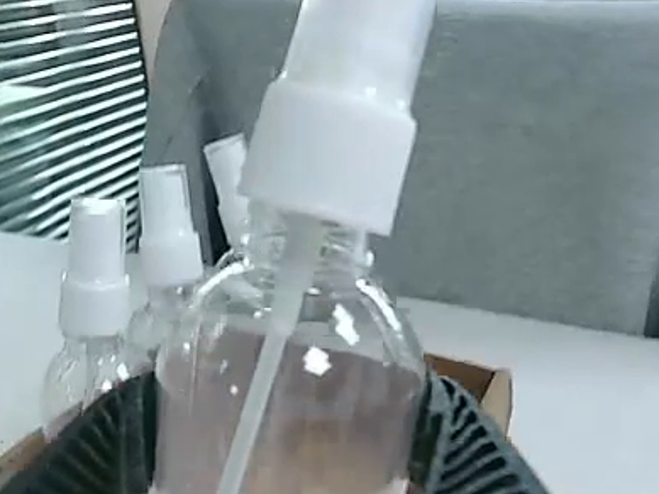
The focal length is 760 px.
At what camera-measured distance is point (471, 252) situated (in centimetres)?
48.5

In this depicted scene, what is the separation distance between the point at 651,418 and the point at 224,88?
0.35 metres

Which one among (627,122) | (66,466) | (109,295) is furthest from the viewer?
(627,122)

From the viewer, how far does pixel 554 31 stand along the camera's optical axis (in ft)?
1.39

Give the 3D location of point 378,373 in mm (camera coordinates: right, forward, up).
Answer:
(8, 117, -19)

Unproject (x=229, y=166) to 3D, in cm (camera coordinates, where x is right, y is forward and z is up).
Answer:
(-4.0, 30.7, 3.2)

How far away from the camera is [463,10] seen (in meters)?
0.44

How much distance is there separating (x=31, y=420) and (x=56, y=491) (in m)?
0.34

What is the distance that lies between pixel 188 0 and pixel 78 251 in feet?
1.24

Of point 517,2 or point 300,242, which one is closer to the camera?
point 300,242

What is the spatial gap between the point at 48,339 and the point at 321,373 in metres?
0.41

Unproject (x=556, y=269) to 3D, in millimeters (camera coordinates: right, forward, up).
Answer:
(137, 471, -14)

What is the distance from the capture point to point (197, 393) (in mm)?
120

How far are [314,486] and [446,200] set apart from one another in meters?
0.37

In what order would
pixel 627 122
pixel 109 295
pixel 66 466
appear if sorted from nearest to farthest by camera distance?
pixel 66 466
pixel 109 295
pixel 627 122

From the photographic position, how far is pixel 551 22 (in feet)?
1.39

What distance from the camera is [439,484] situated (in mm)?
106

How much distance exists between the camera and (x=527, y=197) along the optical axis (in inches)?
18.07

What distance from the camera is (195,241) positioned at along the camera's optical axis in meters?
0.28

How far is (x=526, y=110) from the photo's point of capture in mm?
441

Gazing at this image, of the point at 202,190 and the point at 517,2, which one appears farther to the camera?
the point at 202,190

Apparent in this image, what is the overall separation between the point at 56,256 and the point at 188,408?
0.52 m
